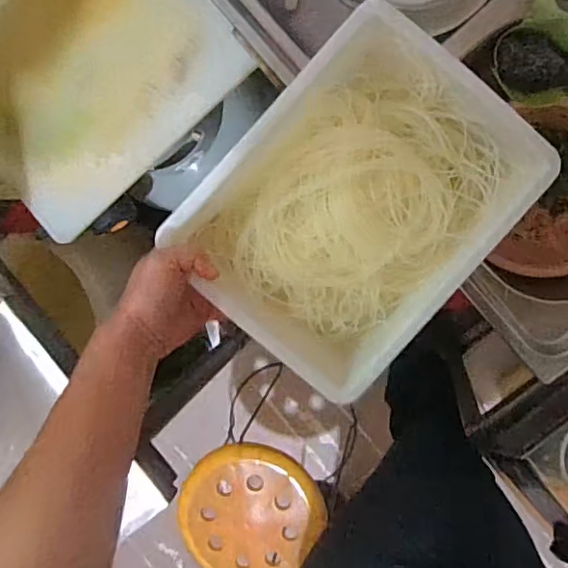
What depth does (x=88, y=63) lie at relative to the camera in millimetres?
764

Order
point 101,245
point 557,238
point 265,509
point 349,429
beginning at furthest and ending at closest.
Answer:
point 349,429 > point 265,509 > point 101,245 > point 557,238

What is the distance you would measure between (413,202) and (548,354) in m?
0.245

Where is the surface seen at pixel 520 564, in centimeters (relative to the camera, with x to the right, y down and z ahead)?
(29.6, 34.3, 70.4)

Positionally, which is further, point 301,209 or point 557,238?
point 557,238

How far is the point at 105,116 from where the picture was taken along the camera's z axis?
2.569 ft

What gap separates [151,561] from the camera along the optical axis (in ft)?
5.529

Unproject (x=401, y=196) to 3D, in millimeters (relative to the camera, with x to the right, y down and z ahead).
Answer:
(114, -84, 507)

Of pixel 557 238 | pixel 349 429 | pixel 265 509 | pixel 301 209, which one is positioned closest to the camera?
pixel 301 209

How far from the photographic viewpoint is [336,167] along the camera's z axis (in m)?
0.509

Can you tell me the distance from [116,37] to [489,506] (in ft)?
2.719

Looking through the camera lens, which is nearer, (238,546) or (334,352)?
(334,352)

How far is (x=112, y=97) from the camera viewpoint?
77.7 cm

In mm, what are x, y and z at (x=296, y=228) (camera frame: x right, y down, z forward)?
(14, -55, 518)

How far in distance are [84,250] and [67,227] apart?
0.178 metres

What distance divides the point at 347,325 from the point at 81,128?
498 millimetres

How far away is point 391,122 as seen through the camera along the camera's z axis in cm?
52.9

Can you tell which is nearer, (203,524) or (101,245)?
(101,245)

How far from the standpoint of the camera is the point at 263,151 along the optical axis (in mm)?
552

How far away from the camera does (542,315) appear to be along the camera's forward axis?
0.602 metres

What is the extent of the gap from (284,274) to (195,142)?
394 mm

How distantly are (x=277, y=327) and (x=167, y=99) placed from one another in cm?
34.0

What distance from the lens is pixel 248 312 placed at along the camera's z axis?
546 mm
